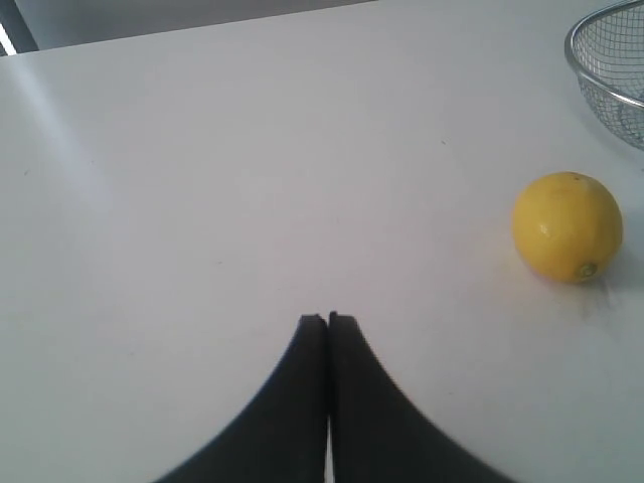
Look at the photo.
Which side edge, left or right, would the lemon leave the frame through if it took the longest horizontal path out?
Answer:
Left.
Which way, left or right, should the lemon be pushed, as seen from the camera, to bring it to the middle of the picture?
Answer:
Left.
